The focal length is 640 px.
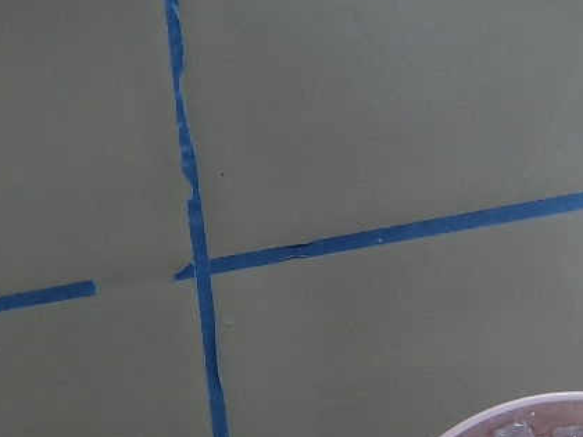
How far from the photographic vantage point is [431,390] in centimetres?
37.3

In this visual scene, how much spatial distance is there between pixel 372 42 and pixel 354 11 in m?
0.025

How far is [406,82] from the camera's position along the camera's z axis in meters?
0.405

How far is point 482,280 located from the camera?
377 millimetres

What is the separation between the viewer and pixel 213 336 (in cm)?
40.5

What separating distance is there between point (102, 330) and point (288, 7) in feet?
0.801

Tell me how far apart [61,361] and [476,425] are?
27.1cm

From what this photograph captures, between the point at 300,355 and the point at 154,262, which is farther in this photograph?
the point at 154,262

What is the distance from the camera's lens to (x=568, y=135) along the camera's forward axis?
0.380 metres

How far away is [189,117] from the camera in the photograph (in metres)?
0.431

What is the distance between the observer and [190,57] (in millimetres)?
437

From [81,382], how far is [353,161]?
224 mm

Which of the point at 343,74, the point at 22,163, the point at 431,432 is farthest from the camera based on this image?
the point at 22,163

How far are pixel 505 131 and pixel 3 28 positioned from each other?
35.5cm

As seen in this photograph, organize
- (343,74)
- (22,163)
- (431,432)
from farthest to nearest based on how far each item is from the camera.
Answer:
(22,163) → (343,74) → (431,432)

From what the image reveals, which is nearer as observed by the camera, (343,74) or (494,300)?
(494,300)

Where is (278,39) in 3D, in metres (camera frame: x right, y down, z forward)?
(-0.008, -0.118, 0.427)

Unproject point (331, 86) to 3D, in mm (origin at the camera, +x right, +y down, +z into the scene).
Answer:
(26, -85, 415)

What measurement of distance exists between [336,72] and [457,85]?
0.077 meters

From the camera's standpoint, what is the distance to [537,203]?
0.378 meters

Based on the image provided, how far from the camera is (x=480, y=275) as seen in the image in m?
0.378

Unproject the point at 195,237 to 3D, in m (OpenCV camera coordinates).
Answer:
(-0.062, 0.013, 0.417)

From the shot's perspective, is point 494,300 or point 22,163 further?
point 22,163
